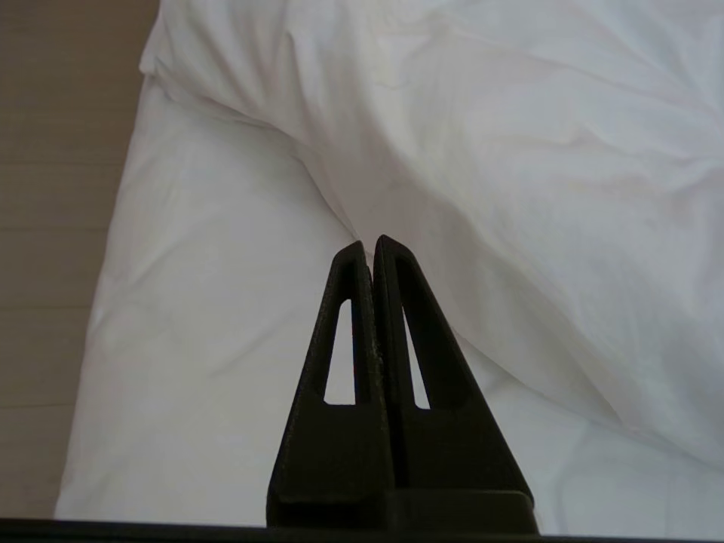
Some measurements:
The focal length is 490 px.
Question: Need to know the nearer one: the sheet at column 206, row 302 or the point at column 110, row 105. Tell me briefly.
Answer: The sheet at column 206, row 302 is nearer the lens.

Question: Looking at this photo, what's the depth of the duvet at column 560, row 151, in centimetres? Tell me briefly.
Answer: That's 29.6 cm.

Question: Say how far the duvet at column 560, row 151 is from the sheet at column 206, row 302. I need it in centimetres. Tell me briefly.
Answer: About 24.8 cm apart.

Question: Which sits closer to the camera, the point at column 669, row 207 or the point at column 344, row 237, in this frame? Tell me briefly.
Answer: It looks like the point at column 669, row 207 is nearer.

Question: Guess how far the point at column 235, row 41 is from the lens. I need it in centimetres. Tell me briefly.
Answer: Roughly 35.4 cm.

